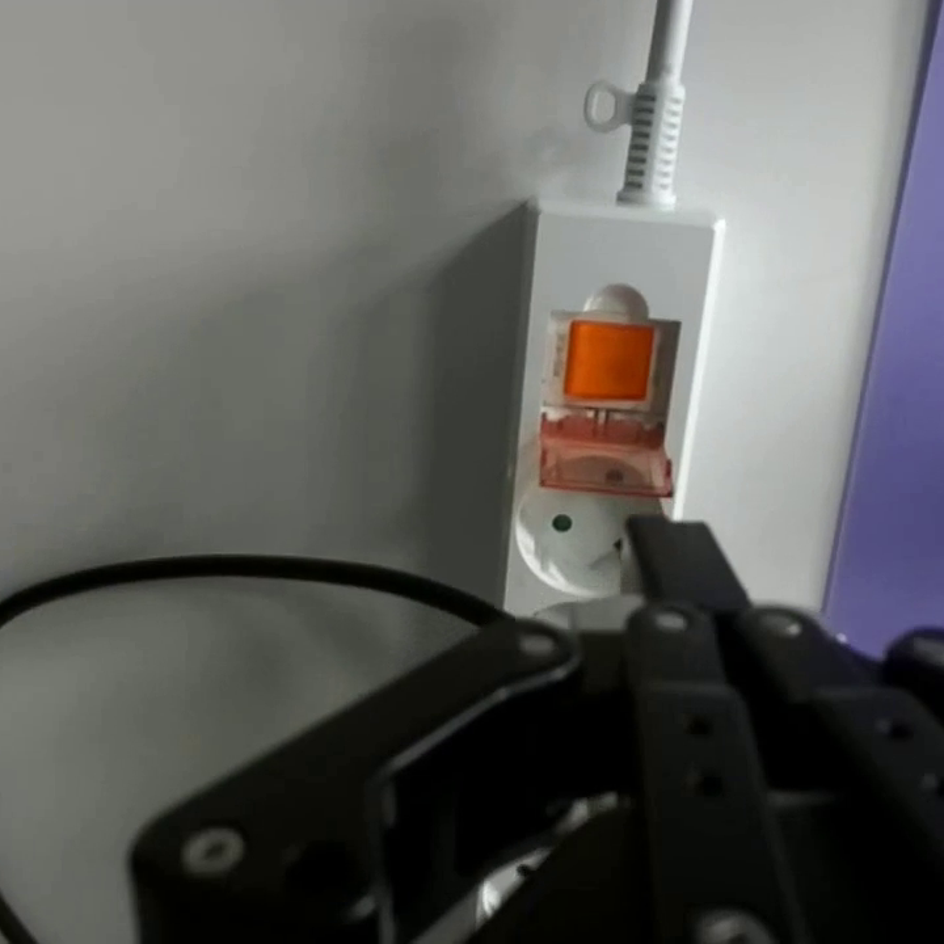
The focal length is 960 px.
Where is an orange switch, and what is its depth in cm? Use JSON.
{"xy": [607, 355], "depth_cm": 25.0}
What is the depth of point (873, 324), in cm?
27.9
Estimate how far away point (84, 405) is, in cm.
30.2
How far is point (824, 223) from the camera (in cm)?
27.1
